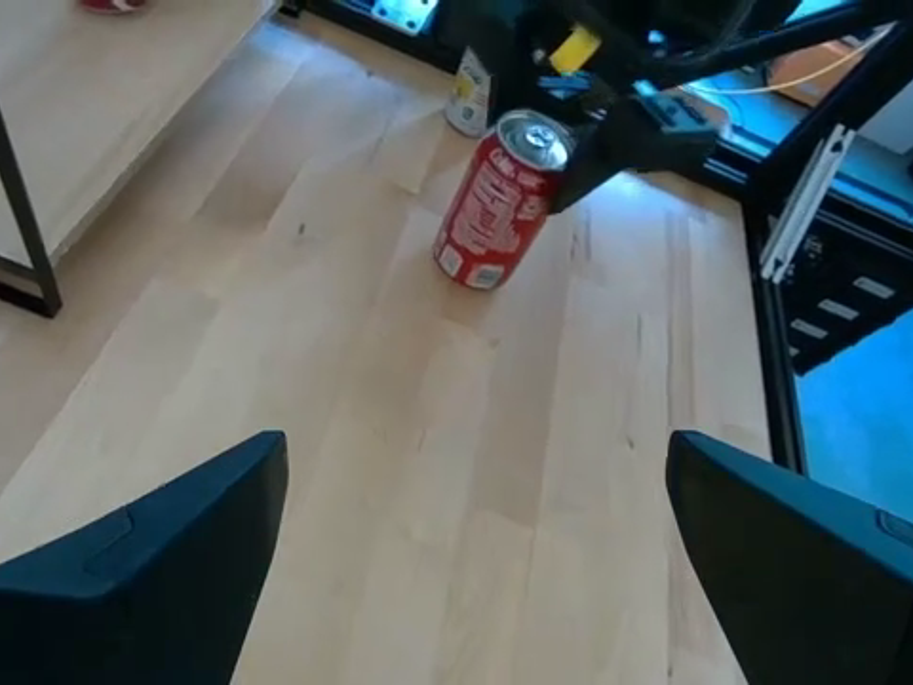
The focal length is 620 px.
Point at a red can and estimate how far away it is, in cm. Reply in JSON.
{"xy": [495, 219], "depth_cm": 41.0}
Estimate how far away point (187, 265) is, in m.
0.407
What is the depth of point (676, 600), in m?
0.381
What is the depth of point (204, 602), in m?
0.076
